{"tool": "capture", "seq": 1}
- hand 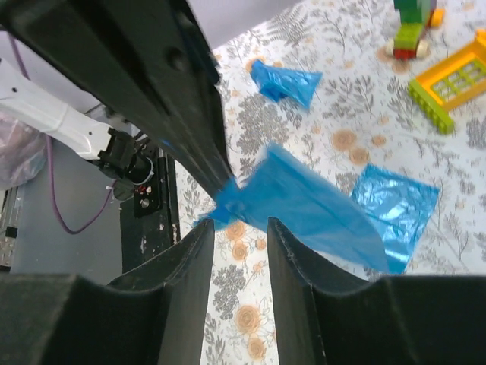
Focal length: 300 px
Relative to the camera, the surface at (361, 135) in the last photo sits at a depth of 488 millimeters.
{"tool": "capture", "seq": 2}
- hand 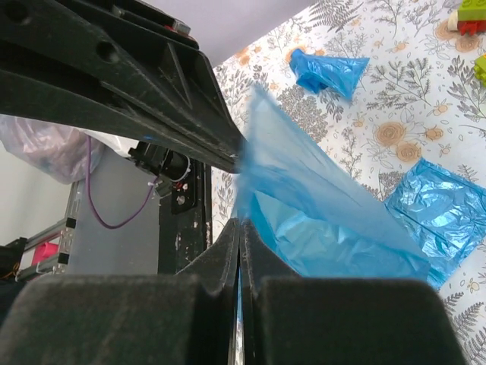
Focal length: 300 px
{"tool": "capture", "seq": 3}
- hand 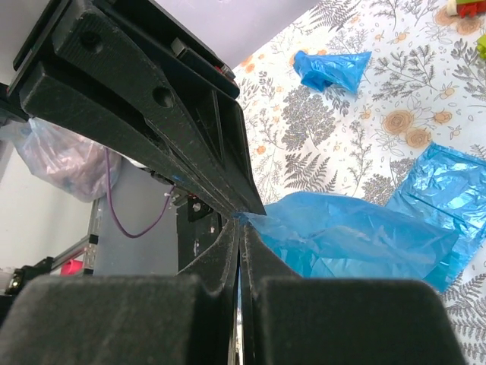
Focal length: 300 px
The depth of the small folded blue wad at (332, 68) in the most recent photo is 521 millimeters.
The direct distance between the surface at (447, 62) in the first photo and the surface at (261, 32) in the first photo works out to 393 millimeters.
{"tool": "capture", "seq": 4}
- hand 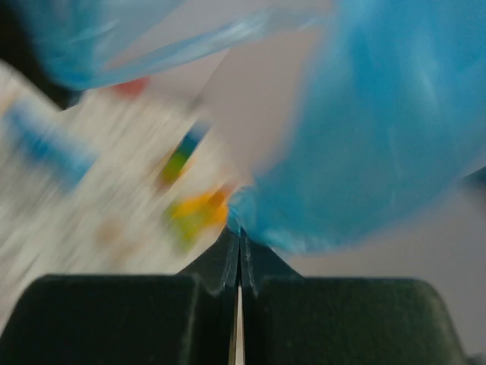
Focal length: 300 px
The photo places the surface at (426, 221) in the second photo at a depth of 360 millimeters.
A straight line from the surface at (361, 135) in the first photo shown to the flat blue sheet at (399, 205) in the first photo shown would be 133 millimeters long.
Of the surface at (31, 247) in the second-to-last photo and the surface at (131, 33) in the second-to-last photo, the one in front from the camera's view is the surface at (131, 33) in the second-to-last photo.
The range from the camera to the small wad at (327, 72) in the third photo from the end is 513 millimeters.
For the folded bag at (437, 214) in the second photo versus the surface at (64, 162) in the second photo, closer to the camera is the folded bag at (437, 214) in the second photo.
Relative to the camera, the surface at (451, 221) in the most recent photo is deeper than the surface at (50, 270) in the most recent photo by 105 millimeters.
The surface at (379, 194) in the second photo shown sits 408 millimeters from the camera.
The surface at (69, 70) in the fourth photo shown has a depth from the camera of 149 millimeters.
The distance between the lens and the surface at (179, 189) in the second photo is 653 millimeters.
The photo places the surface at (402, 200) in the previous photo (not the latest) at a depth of 386 millimeters.
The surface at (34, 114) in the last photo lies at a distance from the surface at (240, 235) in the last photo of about 575 millimeters.
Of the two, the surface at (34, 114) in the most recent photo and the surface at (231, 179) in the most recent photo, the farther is the surface at (231, 179) in the most recent photo.
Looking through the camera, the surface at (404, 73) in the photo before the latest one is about 450 millimeters away.
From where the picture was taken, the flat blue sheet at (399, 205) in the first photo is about 421 millimeters away.
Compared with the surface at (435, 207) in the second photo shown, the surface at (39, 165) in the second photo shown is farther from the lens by 481 millimeters.
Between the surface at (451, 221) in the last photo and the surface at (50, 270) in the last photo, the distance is 627 millimeters.
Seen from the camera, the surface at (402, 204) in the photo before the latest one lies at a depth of 384 millimeters.
